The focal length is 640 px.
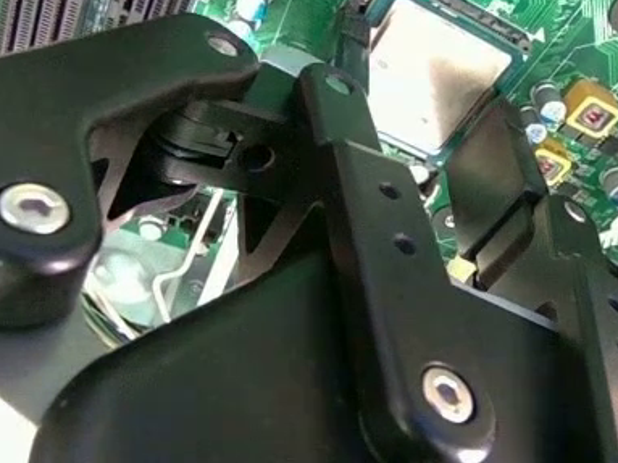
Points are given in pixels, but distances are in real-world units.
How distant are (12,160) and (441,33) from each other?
96 millimetres

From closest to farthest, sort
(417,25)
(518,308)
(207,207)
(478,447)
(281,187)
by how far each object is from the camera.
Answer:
(478,447) → (518,308) → (281,187) → (417,25) → (207,207)

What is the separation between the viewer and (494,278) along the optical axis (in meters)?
0.124

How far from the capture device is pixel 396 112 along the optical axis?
0.500 feet

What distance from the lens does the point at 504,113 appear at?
0.466 feet

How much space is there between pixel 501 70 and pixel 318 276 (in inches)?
3.37

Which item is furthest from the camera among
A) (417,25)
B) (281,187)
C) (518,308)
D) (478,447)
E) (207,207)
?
(207,207)

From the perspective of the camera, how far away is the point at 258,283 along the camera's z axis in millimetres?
79

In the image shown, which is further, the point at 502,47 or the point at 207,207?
the point at 207,207

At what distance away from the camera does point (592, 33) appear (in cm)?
14.0

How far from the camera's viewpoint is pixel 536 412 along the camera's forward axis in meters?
0.080

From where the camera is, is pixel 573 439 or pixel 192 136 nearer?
pixel 573 439

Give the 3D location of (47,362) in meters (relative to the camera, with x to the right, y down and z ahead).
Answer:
(-0.027, 0.013, 0.069)

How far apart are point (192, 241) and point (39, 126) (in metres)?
0.102

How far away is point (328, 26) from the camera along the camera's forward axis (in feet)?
0.474

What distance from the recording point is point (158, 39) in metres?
0.102

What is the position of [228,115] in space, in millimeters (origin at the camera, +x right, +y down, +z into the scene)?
(-13, -19, 106)

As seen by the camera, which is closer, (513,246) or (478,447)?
(478,447)

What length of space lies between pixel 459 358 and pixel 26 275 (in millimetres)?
46

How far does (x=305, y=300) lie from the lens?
79 millimetres

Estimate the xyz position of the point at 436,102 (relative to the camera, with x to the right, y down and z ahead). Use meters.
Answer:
(0.031, -0.031, 0.150)

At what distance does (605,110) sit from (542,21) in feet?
0.090

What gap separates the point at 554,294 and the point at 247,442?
0.062 meters
